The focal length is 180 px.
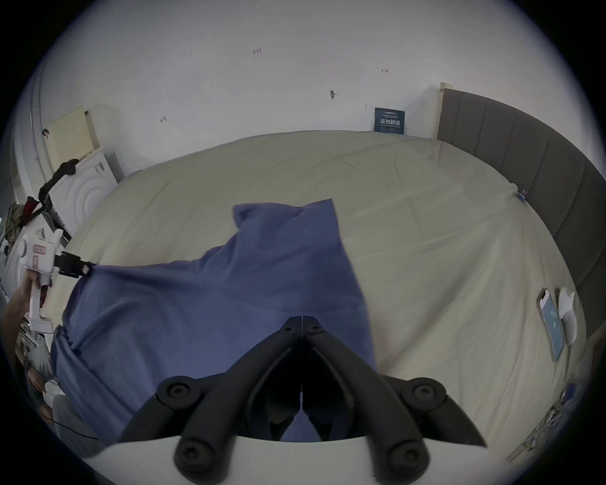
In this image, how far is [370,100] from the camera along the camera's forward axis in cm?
67.2

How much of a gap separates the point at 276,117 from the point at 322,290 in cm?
90.9

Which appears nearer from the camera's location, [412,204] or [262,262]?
[262,262]

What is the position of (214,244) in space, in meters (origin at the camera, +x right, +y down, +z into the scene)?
(-0.133, 0.003, 0.248)

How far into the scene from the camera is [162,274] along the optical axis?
0.189 metres

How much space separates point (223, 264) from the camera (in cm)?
20.4

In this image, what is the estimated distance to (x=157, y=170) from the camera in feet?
2.191

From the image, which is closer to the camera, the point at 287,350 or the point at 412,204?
the point at 287,350

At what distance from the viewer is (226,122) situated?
758 millimetres

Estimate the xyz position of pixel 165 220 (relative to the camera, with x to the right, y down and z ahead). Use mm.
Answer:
(-297, -48, 312)

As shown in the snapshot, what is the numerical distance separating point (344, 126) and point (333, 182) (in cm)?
67.3

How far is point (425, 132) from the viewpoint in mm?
740

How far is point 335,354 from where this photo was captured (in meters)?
0.067

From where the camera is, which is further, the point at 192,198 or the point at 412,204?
the point at 192,198

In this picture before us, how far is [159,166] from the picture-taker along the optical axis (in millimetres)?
733

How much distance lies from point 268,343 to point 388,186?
33.9 cm

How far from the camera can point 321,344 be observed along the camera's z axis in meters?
0.076

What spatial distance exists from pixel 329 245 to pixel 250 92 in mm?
909

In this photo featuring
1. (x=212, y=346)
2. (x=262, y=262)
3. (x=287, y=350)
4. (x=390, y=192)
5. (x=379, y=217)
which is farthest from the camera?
(x=390, y=192)

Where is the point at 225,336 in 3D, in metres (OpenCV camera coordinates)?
(-0.079, 0.096, 0.157)

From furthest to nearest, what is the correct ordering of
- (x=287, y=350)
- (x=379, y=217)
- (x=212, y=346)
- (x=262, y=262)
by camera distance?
(x=379, y=217) > (x=262, y=262) > (x=212, y=346) > (x=287, y=350)

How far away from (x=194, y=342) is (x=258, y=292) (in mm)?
95

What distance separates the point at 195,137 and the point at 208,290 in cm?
103.3
